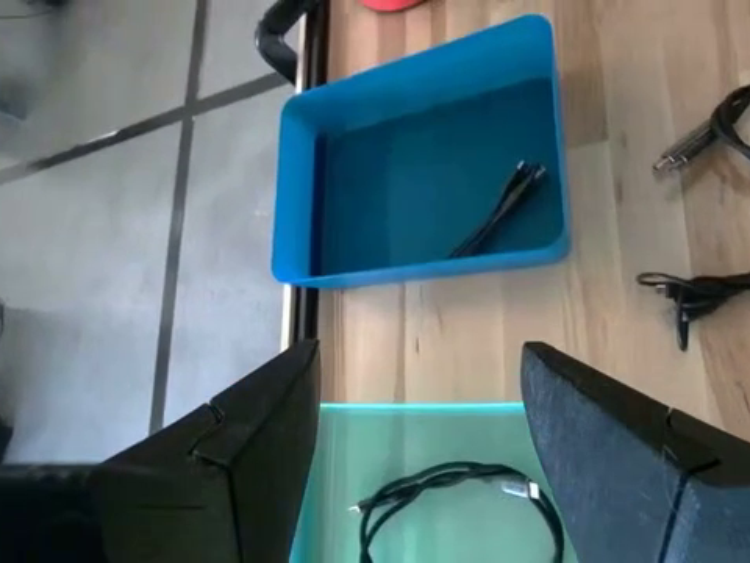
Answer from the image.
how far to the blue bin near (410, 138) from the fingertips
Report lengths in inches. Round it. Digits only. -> 16
